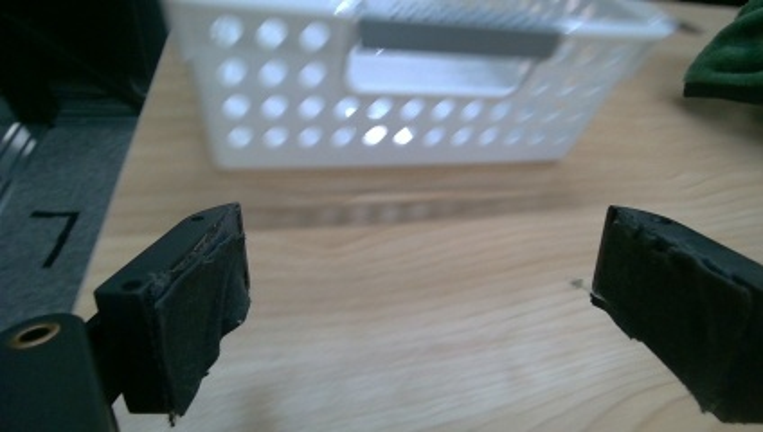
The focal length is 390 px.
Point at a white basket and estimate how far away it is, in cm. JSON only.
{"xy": [351, 83], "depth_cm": 16.0}
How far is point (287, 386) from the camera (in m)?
0.125
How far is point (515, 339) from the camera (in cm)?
14.8
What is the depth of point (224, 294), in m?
0.081
